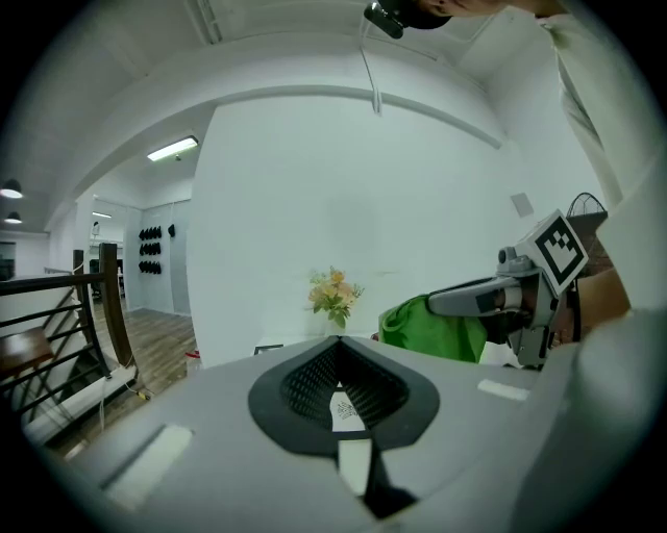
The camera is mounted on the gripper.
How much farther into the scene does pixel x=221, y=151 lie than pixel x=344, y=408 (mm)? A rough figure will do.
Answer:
340
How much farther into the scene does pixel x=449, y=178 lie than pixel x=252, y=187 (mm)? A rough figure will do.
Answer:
112
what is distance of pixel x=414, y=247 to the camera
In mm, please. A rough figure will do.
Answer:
743
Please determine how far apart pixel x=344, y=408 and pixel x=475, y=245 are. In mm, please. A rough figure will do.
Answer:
1097
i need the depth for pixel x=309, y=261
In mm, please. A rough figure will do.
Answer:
692
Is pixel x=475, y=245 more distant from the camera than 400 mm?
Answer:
Yes
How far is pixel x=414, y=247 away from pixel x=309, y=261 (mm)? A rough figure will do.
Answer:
524
